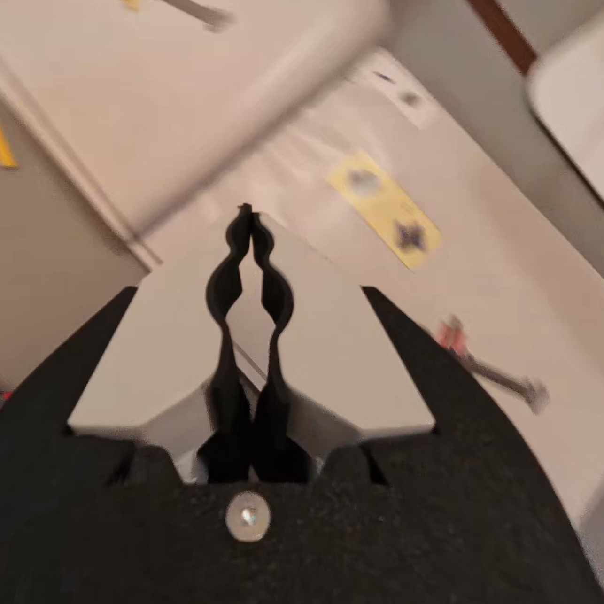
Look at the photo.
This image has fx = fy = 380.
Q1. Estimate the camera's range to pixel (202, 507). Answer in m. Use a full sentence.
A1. The image puts pixel (202, 507) at a depth of 0.053 metres.

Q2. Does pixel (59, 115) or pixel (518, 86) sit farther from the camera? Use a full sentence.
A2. Ranking pixel (59, 115) and pixel (518, 86) by depth, the farther comes out as pixel (518, 86).

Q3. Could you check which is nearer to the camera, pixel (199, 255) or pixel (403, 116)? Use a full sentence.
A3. Between pixel (199, 255) and pixel (403, 116), the one that comes first in depth is pixel (199, 255).

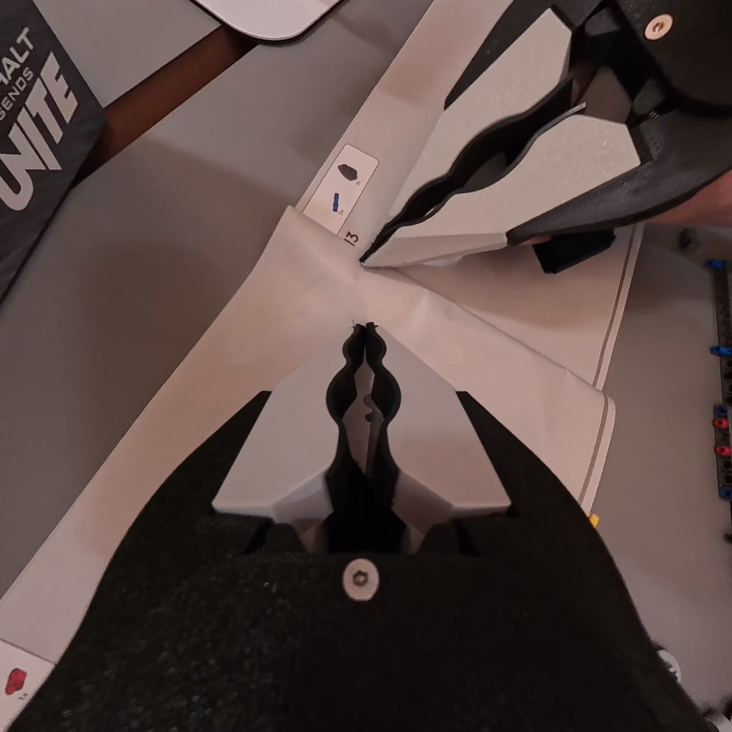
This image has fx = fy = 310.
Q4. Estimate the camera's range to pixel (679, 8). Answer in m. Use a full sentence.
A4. The image puts pixel (679, 8) at a depth of 0.084 metres.

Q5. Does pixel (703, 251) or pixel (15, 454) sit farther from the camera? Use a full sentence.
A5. Ranking pixel (703, 251) and pixel (15, 454) by depth, the farther comes out as pixel (703, 251).

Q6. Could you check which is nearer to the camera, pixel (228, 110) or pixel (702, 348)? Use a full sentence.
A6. Between pixel (228, 110) and pixel (702, 348), the one that comes first in depth is pixel (228, 110).

